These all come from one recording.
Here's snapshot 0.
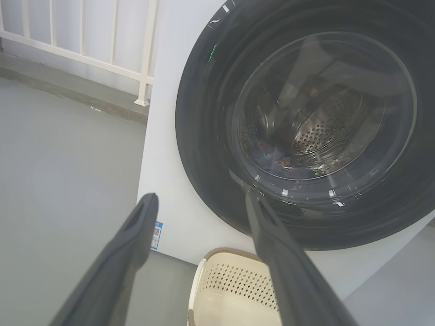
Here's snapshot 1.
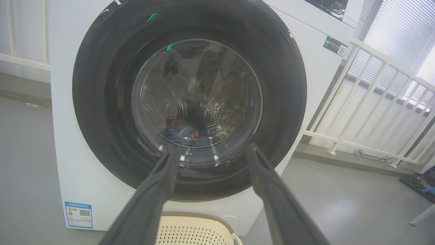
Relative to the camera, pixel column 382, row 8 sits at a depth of 42.6 inches.
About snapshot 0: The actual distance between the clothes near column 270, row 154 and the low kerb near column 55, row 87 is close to 56.1 inches.
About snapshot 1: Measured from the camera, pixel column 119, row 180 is 16.7 inches away.
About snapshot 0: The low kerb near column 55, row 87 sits 50.6 inches from the camera.
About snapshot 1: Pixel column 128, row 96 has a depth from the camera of 13.7 inches.
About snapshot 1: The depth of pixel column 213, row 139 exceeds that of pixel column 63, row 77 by 5.9 inches.
